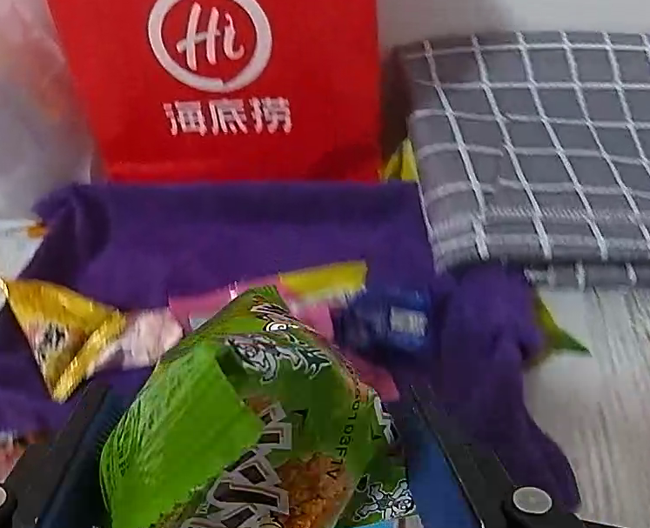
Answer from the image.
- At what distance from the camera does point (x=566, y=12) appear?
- The camera sees point (x=566, y=12) at a depth of 415 millimetres.
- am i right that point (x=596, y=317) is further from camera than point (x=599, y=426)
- Yes
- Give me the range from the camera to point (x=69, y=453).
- Point (x=69, y=453) has a depth from the camera of 84 millimetres.
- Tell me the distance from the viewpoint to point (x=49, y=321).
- Seen from the camera, point (x=49, y=321) lies at a depth of 302 millimetres.
